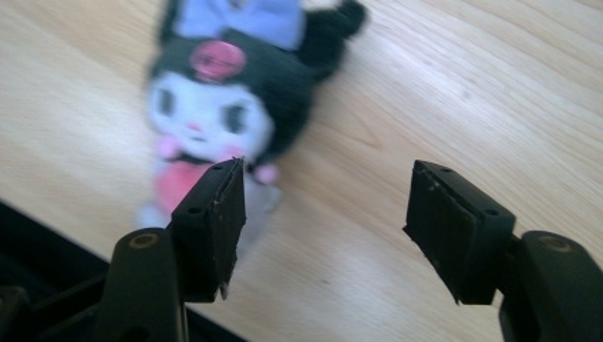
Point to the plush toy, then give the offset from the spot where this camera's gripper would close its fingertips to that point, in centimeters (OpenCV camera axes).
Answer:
[221,113], offset (-3.9, -2.8, 0.6)

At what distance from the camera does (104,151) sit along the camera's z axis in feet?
0.548

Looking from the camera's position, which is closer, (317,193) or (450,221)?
(450,221)

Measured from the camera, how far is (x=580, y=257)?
6.1cm

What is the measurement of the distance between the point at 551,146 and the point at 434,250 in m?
0.138

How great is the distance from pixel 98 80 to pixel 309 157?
0.390 ft

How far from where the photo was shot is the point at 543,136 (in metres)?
0.168

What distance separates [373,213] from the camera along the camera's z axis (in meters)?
0.172

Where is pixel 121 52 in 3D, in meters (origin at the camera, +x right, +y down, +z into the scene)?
(-0.094, -0.062, 0.161)

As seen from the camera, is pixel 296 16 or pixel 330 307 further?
pixel 330 307

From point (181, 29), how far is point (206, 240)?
98mm

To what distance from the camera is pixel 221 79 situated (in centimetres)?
11.8

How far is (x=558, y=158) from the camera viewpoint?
0.557 ft

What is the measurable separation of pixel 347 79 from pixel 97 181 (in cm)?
14.7

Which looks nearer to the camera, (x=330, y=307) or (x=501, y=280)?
(x=501, y=280)

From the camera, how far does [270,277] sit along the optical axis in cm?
17.6

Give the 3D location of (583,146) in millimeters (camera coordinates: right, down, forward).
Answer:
(156, -14, 169)

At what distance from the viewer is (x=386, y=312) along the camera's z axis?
7.05 inches
